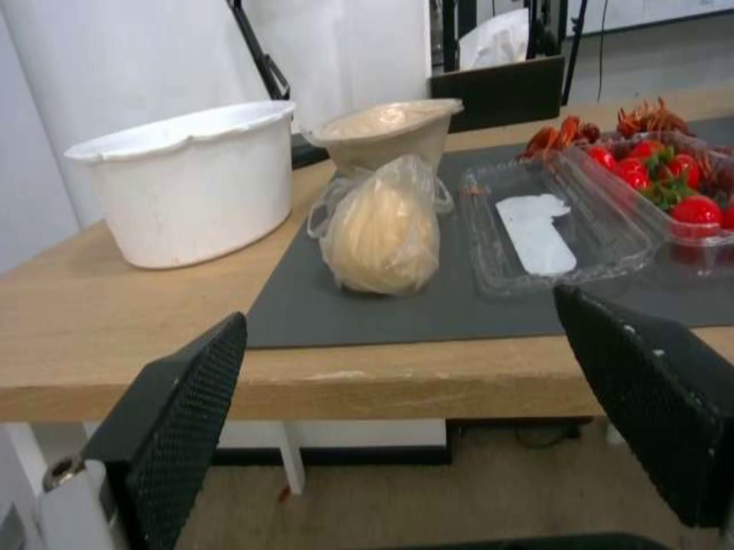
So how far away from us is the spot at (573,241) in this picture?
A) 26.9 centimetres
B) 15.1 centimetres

A) 26.9 centimetres

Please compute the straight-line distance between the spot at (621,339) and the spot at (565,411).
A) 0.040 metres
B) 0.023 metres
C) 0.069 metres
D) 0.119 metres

D) 0.119 metres

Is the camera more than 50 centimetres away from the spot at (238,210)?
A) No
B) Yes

A) No

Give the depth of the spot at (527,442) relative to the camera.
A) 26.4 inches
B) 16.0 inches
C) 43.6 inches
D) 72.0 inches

C) 43.6 inches

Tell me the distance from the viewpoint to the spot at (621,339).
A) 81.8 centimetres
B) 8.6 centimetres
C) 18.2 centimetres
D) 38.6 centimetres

B) 8.6 centimetres

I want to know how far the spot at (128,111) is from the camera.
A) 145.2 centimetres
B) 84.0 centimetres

B) 84.0 centimetres

